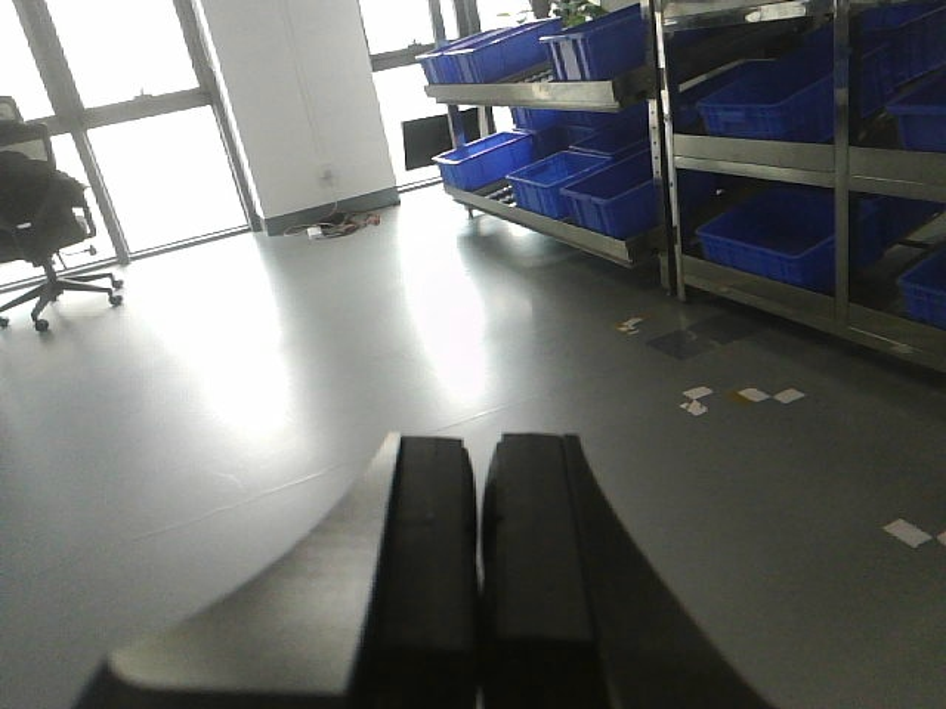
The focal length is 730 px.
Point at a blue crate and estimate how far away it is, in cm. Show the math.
Position in the image: (478, 163)
Edge pixels: (442, 178), (531, 142)
Size in pixels = sqrt((531 - 442)**2 + (178 - 142)**2) = 96 px
Real size ~ 50.9 cm
Distance = focal length * real size / size in pixels = 730 * 50.9 / 96 = 387.1 cm
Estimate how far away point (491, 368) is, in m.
2.310
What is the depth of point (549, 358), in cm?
230.0
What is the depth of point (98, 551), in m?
1.771
